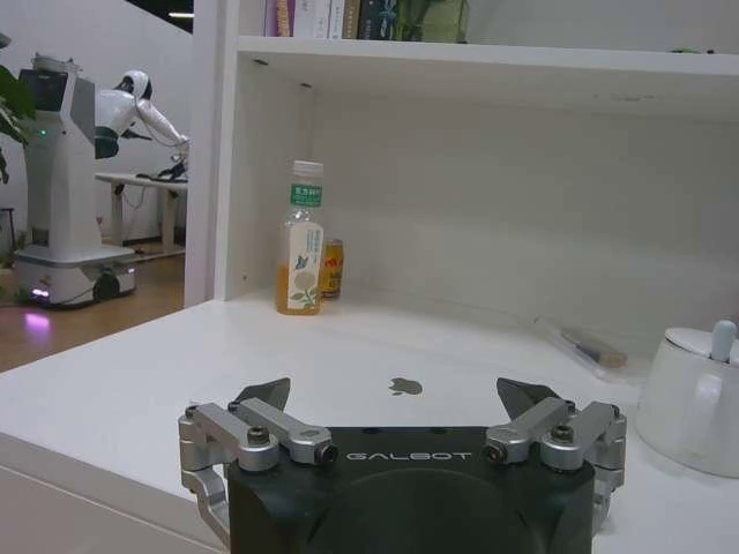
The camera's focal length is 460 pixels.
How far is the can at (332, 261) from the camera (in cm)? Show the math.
Real span ≈ 9.3 cm
Edge pixels: (329, 298), (335, 239)
Span in pixels = √((335 − 329)² + (298 − 239)²) = 59 px
Depth = focal length × real span / span in pixels = 460 × 9.3 / 59 = 72.5 cm
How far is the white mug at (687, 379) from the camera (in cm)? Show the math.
Real span ≈ 11.3 cm
Edge pixels: (687, 329), (687, 465)
Span in pixels = 465 − 329 = 136 px
Depth = focal length × real span / span in pixels = 460 × 11.3 / 136 = 38.2 cm
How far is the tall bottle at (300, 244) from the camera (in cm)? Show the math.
Real span ≈ 20.2 cm
Edge pixels: (297, 315), (304, 161)
Span in pixels = √((304 − 297)² + (315 − 161)²) = 154 px
Depth = focal length × real span / span in pixels = 460 × 20.2 / 154 = 60.3 cm
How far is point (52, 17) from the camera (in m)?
3.426
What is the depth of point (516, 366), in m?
0.533
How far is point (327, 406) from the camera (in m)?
0.366
